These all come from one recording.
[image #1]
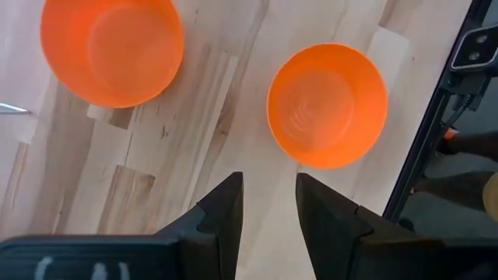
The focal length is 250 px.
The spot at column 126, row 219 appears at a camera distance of 29 cm.
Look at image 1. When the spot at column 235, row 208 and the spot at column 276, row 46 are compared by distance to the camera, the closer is the spot at column 235, row 208.
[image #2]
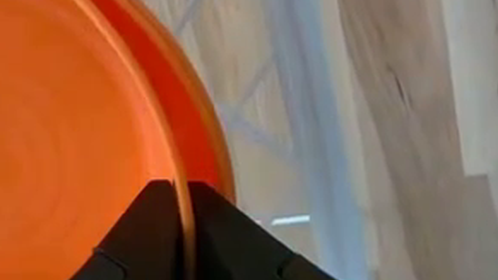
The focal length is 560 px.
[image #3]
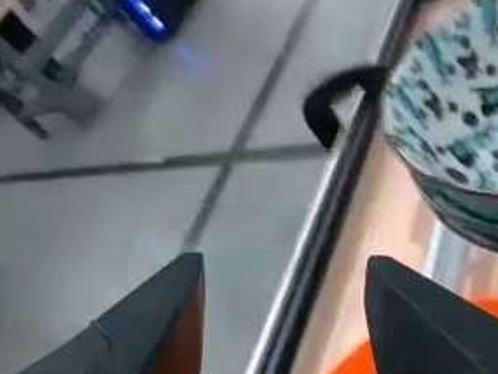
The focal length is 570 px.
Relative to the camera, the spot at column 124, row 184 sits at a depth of 279 cm.
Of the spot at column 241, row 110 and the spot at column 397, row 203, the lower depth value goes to the spot at column 397, row 203.
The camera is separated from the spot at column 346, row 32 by 247 cm.
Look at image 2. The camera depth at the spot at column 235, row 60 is 29 cm.
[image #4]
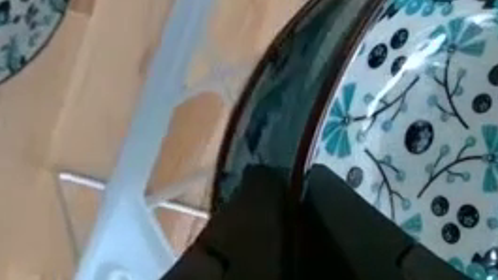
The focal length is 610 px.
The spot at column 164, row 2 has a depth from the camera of 31 cm.
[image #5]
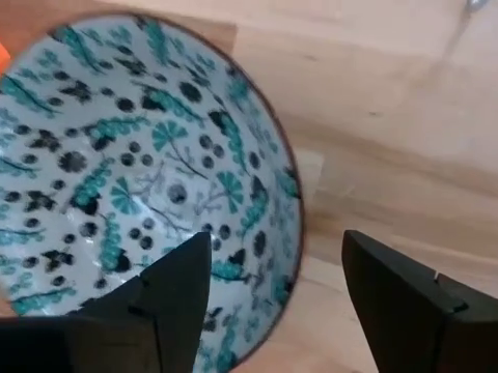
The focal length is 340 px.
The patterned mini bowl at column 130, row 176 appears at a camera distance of 15 cm.
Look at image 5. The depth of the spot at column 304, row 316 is 15 cm.
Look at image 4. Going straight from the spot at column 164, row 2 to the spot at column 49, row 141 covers 9 cm.
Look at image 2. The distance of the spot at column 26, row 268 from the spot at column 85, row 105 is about 5 cm.
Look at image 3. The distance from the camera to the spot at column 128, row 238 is 245 cm.
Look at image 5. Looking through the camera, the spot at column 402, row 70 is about 13 cm away.
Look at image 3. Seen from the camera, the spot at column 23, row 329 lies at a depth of 248 cm.
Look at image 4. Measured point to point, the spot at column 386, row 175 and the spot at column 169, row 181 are 20 cm apart.
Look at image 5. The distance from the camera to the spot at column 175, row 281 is 7 cm.
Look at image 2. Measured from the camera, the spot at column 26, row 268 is 14 cm away.
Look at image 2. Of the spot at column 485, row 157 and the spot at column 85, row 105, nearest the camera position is the spot at column 85, row 105.
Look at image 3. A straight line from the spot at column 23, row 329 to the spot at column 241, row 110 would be 137 cm long.
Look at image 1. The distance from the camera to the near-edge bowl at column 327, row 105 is 29 cm.
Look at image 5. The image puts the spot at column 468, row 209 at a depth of 13 cm.
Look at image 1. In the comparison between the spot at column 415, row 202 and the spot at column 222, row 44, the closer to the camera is the spot at column 222, row 44.
